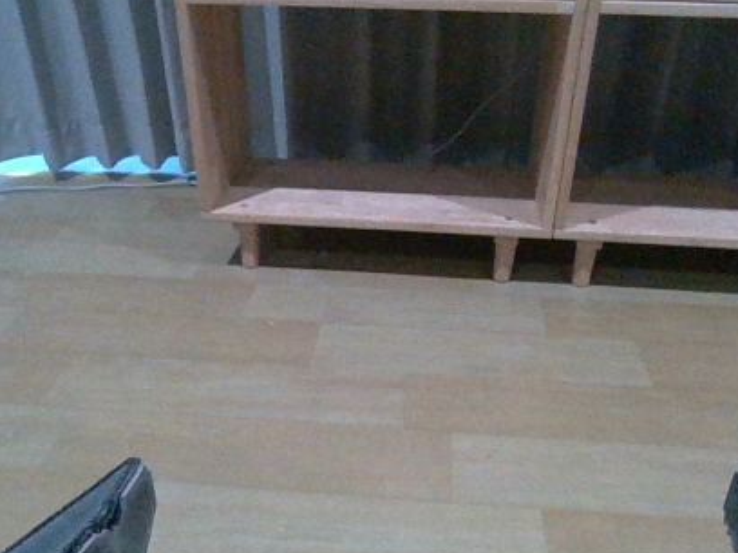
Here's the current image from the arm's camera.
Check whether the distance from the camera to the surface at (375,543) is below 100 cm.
Yes
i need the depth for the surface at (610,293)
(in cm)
Approx. 125.7 cm
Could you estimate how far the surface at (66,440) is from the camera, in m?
Approx. 0.872 m
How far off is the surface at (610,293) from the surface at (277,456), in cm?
Approx. 69.1 cm
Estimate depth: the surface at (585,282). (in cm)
Approx. 128.7 cm
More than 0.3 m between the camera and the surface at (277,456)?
Yes
